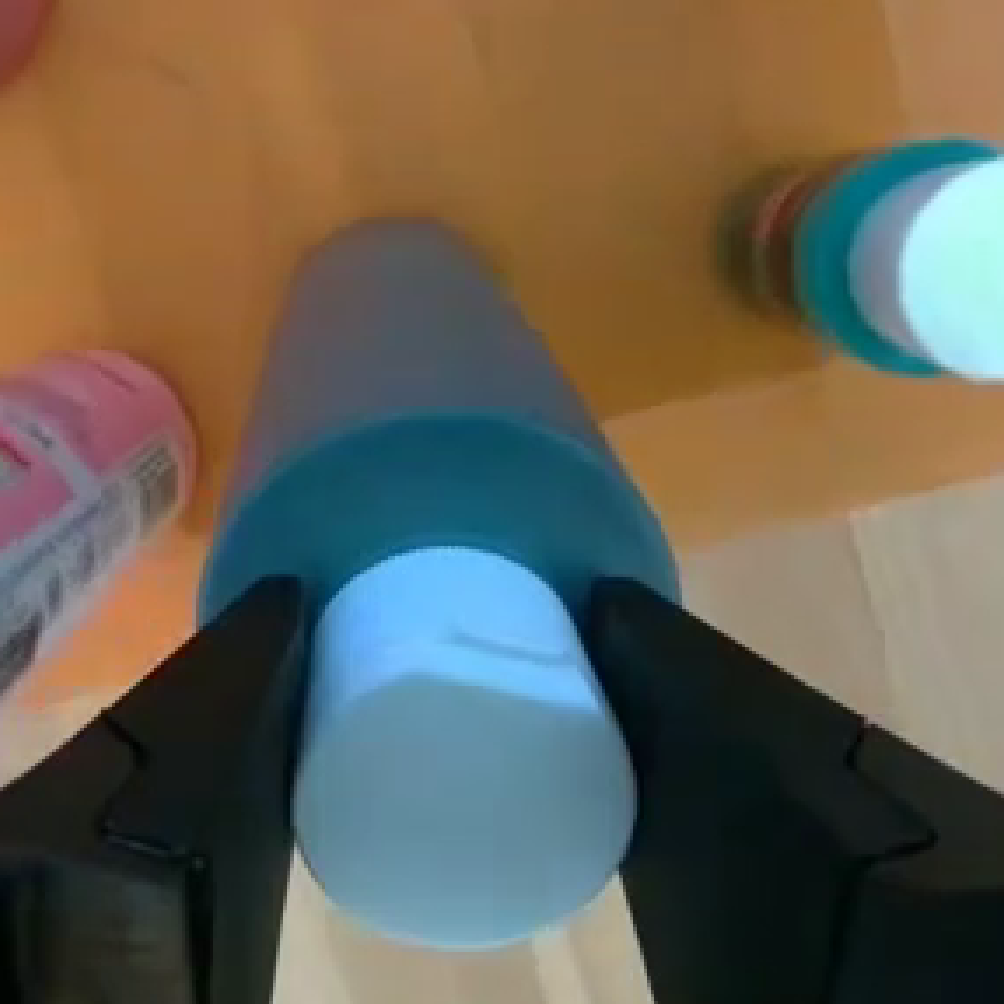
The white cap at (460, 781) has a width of 2.4 centimetres.
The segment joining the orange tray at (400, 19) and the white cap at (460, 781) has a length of 18.6 centimetres.
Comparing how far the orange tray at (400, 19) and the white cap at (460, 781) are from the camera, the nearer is the white cap.
